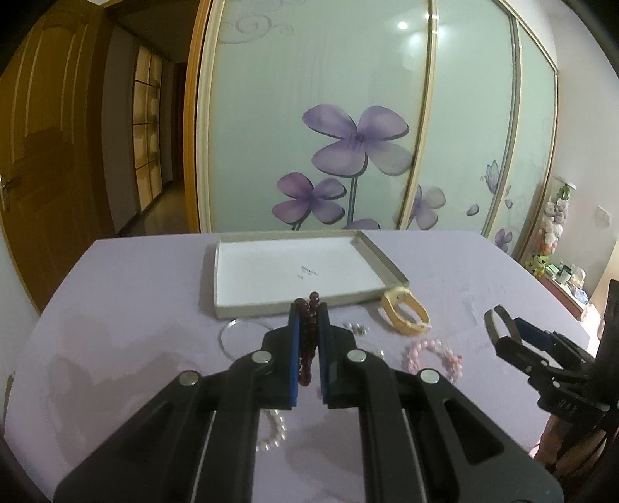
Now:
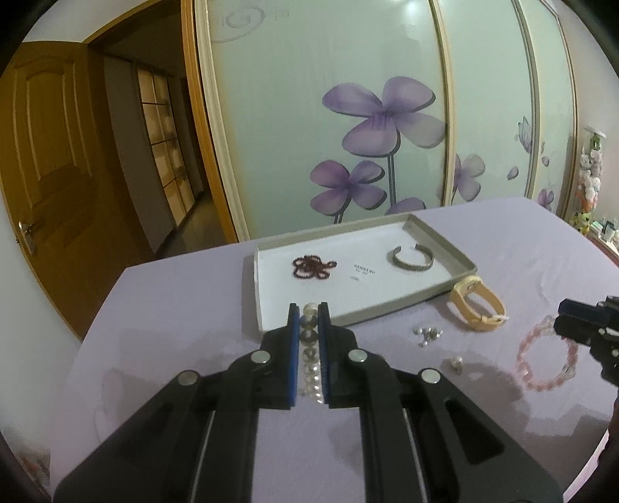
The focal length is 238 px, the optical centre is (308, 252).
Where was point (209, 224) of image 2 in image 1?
[171, 215]
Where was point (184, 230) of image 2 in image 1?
[147, 216]
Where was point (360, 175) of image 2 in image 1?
[323, 191]
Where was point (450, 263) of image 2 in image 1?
[385, 275]
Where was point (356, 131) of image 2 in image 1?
[328, 150]
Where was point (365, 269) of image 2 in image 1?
[310, 271]
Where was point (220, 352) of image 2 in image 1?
[178, 322]
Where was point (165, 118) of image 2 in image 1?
[151, 100]
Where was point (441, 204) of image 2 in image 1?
[396, 228]
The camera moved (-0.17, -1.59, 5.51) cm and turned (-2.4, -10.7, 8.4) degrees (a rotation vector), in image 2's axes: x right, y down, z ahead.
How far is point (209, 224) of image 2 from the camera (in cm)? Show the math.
In image 1: (171, 215)
Lens distortion: too large to triangulate
Estimated depth ≈ 259.1 cm
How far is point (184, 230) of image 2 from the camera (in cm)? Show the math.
In image 1: (147, 216)
Lens distortion: too large to triangulate
Estimated depth ≈ 256.5 cm
